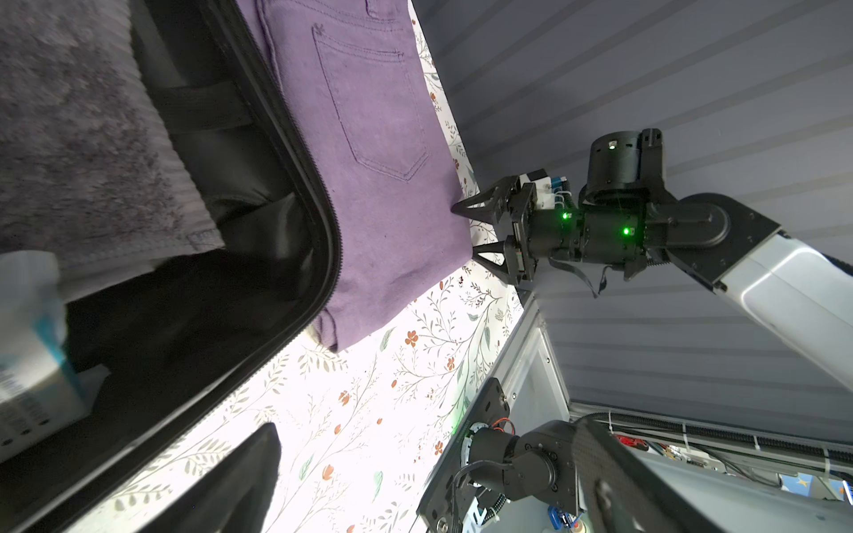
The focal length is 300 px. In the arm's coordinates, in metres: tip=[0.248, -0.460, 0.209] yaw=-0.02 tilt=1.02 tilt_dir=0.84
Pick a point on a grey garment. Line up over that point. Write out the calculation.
Grey garment: pixel (102, 202)
Spot straight below the gripper: (236, 386)
Offset right in the image ~ -0.084 m
Offset up in the image ~ 0.083 m
Image right, in the arm's axes = (cos(yaw), sin(yaw)) = (cos(-0.02), sin(-0.02)) = (1.000, -0.020)
Image up, in the arm's axes = (-sin(yaw), cos(yaw)) = (0.020, 1.000)
Move = offset right * image right + offset up * image up = -0.084 * (1.000, -0.020) + 0.083 * (0.020, 1.000) = (-0.082, 0.085) m
Target = tip + move = (0.248, -0.460) + (-0.082, 0.085) = (0.166, -0.375) m
Distance to move = sqrt((-0.082)**2 + 0.085**2) = 0.118 m
Lined up before moving (within 0.02 m)? 0.118 >= 0.02, so no
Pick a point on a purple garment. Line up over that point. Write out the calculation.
Purple garment: pixel (342, 49)
Spot straight below the gripper: (236, 386)
Offset right in the image ~ 0.045 m
Offset up in the image ~ 0.295 m
Image right, in the arm's axes = (cos(yaw), sin(yaw)) = (cos(-0.02), sin(-0.02)) = (1.000, -0.020)
Image up, in the arm's axes = (-sin(yaw), cos(yaw)) = (0.020, 1.000)
Move = offset right * image right + offset up * image up = 0.045 * (1.000, -0.020) + 0.295 * (0.020, 1.000) = (0.051, 0.294) m
Target = tip + move = (0.248, -0.460) + (0.051, 0.294) = (0.299, -0.166) m
Distance to move = sqrt(0.051**2 + 0.294**2) = 0.298 m
Lined up before moving (within 0.02 m)? 0.298 >= 0.02, so no
